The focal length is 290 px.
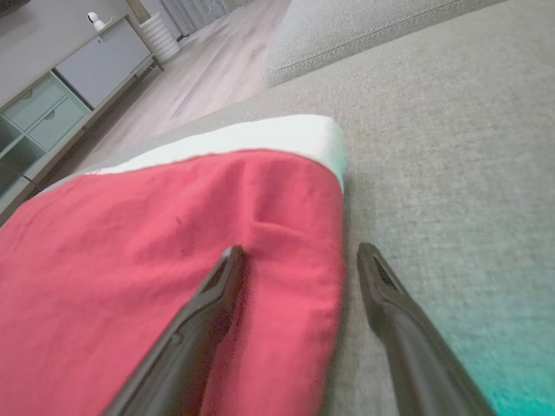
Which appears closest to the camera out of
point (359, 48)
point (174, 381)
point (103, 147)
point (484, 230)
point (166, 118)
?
point (174, 381)

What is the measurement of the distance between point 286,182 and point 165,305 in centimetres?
5.9

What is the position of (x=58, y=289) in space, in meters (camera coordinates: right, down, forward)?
(-0.081, 0.030, 0.106)

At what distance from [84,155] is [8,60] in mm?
728

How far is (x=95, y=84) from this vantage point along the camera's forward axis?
213.6 centimetres

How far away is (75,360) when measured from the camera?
92mm

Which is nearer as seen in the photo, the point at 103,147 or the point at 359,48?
the point at 359,48

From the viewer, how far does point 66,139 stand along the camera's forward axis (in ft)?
6.259

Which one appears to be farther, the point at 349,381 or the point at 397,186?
the point at 397,186

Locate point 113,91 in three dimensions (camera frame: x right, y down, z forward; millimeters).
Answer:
(-1225, -869, 2263)

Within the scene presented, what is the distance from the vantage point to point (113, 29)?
234.5cm

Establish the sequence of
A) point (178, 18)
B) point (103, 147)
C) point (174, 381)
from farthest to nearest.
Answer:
point (178, 18)
point (103, 147)
point (174, 381)

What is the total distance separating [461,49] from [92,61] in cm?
261.7

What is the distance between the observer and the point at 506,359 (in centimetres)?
6.0

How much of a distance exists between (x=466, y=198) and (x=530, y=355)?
0.050 metres

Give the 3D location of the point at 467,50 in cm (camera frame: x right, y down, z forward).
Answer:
(10.4, -8.7, 15.4)

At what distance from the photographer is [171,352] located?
0.215ft

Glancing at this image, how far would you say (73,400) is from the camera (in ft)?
0.295

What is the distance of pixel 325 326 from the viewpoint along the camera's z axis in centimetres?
7.7

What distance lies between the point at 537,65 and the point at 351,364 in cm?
15.0

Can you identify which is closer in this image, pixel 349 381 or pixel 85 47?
pixel 349 381

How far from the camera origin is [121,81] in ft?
7.662

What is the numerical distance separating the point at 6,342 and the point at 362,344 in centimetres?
12.3
